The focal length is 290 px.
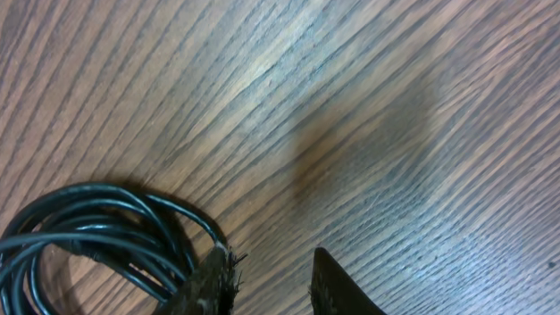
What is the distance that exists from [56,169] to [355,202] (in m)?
0.146

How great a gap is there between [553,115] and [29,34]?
22.5cm

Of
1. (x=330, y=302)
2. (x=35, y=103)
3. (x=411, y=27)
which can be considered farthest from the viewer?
(x=35, y=103)

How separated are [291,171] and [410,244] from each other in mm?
60

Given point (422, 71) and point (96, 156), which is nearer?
point (422, 71)

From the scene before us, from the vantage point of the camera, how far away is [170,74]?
0.127 meters

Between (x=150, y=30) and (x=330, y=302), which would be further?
(x=150, y=30)

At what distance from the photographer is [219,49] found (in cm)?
12.2

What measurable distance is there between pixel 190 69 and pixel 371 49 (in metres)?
0.076

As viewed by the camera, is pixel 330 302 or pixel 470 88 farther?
pixel 470 88

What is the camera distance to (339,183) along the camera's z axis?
12.5 cm

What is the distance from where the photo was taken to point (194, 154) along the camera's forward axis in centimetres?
13.2

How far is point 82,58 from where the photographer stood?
131 mm

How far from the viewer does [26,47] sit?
0.439 ft

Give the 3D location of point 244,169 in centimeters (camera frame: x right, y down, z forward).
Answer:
(-1.6, 0.6, 13.0)

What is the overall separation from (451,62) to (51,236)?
0.184m

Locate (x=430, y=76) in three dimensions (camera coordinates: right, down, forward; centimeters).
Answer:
(5.9, -3.2, 11.3)

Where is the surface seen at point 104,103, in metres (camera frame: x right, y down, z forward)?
(-0.082, -0.025, 0.133)

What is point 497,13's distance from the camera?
0.106 metres

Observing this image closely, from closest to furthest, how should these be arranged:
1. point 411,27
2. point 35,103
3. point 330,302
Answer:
point 330,302
point 411,27
point 35,103

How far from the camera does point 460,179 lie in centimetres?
11.8

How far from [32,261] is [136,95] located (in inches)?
3.94

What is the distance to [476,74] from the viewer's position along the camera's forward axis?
110mm
